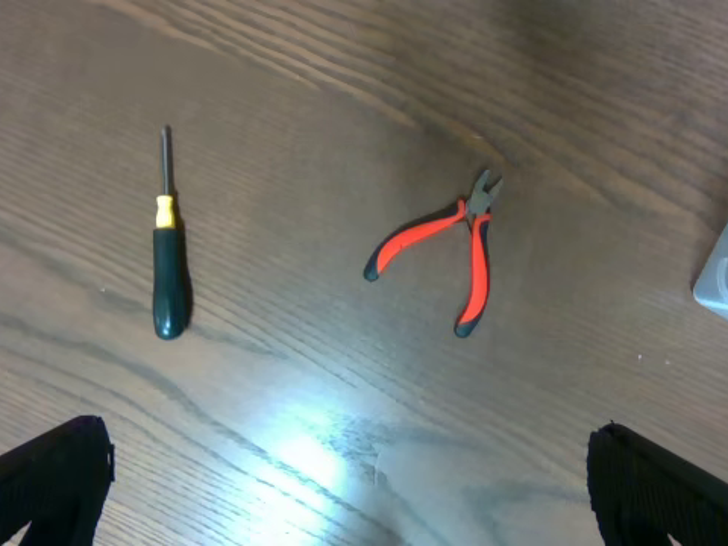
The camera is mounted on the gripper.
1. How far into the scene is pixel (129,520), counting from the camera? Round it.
approximately 35 centimetres
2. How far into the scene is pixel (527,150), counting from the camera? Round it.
approximately 33 centimetres
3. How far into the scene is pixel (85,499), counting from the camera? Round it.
approximately 9 centimetres
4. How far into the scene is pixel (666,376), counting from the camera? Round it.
approximately 32 centimetres
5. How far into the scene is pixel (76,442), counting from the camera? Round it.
approximately 8 centimetres
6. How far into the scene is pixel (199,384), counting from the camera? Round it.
approximately 35 centimetres
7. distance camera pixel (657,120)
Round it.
approximately 33 centimetres
